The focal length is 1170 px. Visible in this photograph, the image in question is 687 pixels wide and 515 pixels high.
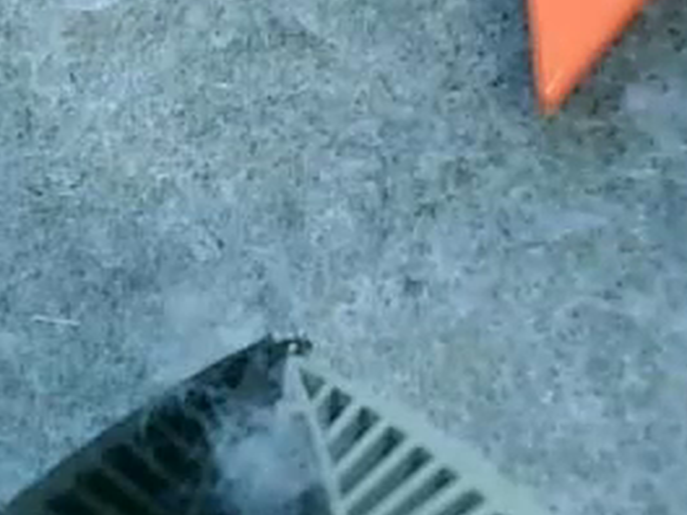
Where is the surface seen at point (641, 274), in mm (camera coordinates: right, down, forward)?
(34, 2, 137)

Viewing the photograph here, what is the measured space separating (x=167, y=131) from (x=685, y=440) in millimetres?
72

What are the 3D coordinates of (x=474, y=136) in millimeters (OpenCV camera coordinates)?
(16, -15, 142)

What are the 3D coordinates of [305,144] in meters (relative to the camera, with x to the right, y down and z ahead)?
(-0.005, -0.014, 0.145)

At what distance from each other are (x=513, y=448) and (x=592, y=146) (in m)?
0.037

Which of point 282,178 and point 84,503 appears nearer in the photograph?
point 84,503

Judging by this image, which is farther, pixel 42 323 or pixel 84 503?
pixel 42 323

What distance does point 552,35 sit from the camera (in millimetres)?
132

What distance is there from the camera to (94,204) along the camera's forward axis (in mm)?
148

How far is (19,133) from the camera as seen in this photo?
0.493ft

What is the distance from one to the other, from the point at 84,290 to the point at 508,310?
0.172ft

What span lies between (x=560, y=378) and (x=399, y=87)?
4.0 centimetres

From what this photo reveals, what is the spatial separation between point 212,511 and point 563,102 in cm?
6.5

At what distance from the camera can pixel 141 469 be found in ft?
0.360

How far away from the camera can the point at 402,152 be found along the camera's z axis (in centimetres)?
14.3

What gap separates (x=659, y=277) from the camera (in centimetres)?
13.7

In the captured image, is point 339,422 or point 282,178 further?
point 282,178

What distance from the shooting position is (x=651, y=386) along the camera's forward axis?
5.35 inches

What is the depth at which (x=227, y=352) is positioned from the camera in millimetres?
143

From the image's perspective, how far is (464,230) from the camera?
0.141 meters

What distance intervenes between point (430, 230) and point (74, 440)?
50 millimetres
